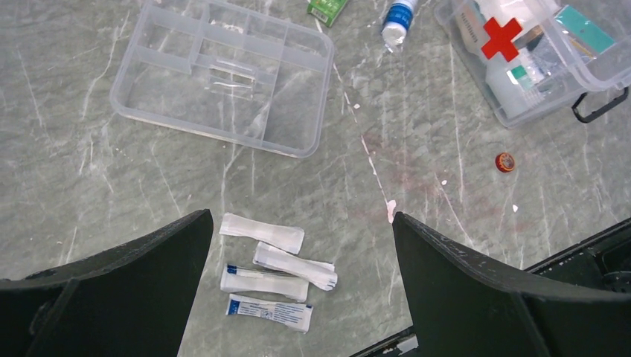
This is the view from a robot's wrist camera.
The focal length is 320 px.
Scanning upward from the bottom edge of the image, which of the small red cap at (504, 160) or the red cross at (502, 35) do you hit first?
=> The small red cap
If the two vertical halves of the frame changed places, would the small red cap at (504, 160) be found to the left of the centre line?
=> Yes
